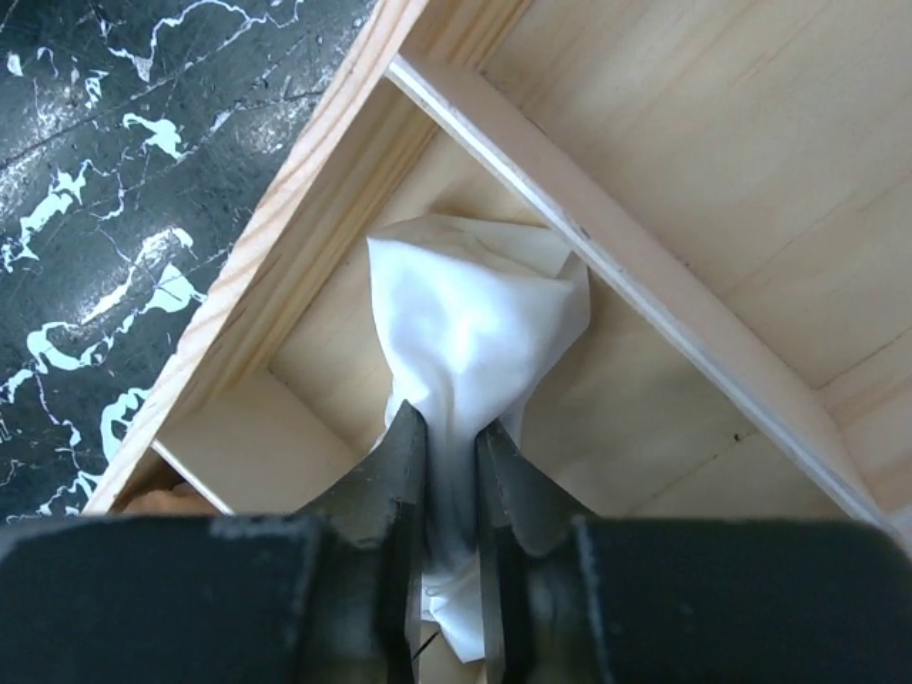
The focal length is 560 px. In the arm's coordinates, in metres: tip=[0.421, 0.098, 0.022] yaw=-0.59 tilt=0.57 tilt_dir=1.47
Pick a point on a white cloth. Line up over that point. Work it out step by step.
White cloth: pixel (479, 302)
Spot straight below the gripper: (465, 404)
Offset right in the picture: about 0.012 m
Offset up in the picture: about 0.039 m
Picture right, in the arm's axes = (cos(yaw), sin(yaw)) = (cos(-0.59), sin(-0.59)) = (0.831, -0.556)
Picture up, in the arm's axes = (-sin(yaw), cos(yaw)) = (0.556, 0.831)
Move = offset right * picture right + offset up * picture up = 0.012 * (0.831, -0.556) + 0.039 * (0.556, 0.831) = (0.032, 0.026) m
Target = tip + move = (0.421, 0.098) + (0.032, 0.026) = (0.453, 0.124) m
Length of the move = sqrt(0.032^2 + 0.026^2) = 0.041 m
Lined up before moving (within 0.02 m)? 0.041 >= 0.02, so no
